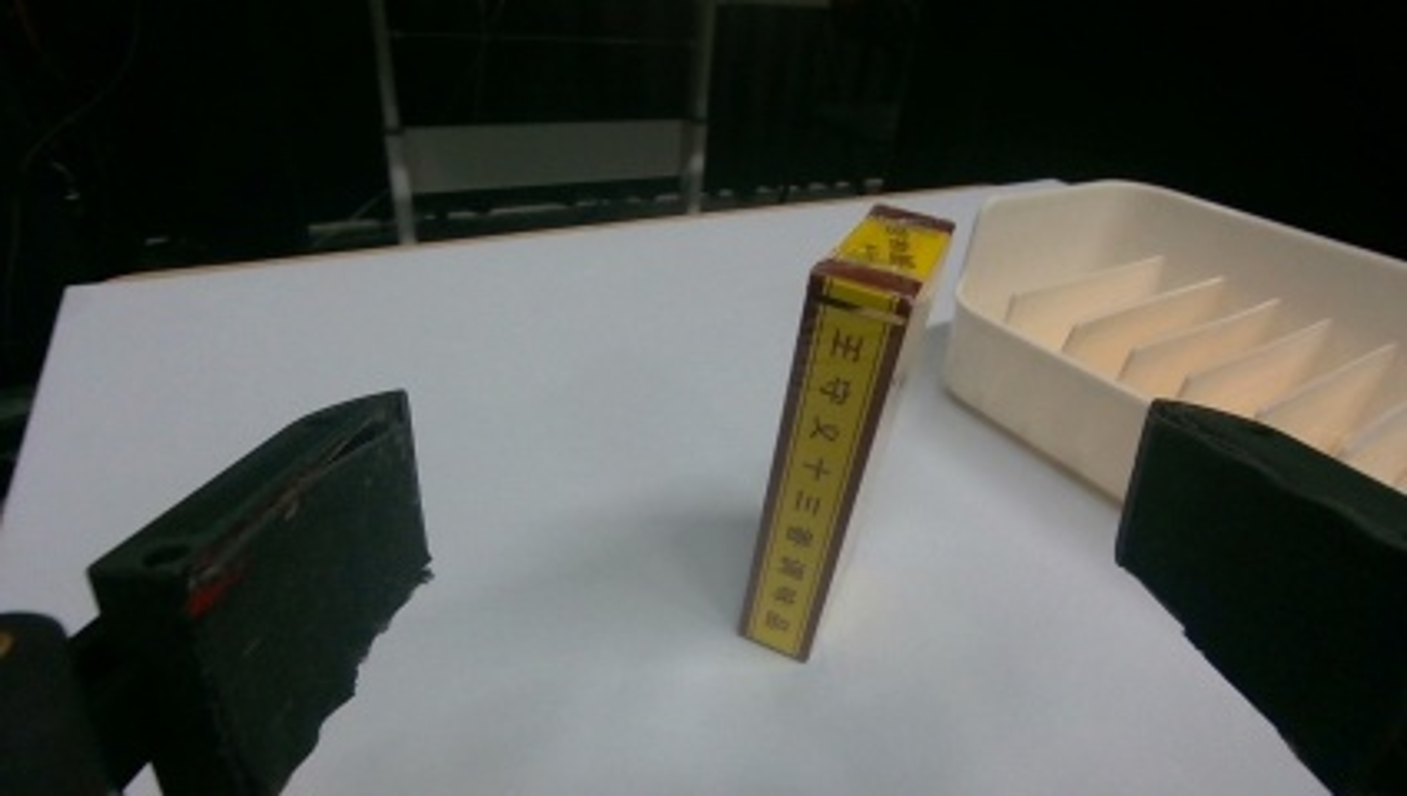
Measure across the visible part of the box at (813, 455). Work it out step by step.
Real size: about 13.1 cm
Edge pixels: (753, 638), (896, 210)
Size in pixels = sqrt((896 - 753)^2 + (638 - 210)^2) = 451 px
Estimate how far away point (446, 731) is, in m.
0.189
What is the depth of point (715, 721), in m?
0.198
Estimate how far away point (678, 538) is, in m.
0.257
